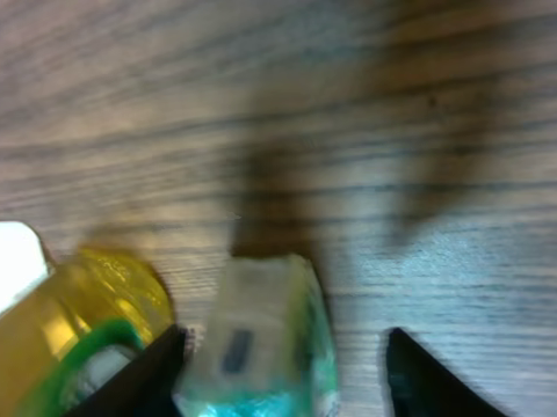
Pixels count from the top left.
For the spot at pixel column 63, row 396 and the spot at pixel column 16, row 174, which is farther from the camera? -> The spot at pixel column 16, row 174.
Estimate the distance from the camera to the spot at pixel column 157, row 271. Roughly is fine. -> 14 centimetres.
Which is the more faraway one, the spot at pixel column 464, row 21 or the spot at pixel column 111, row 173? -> The spot at pixel column 111, row 173.
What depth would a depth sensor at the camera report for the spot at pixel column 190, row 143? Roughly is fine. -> 11 centimetres.
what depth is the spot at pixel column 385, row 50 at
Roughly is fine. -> 8 centimetres.
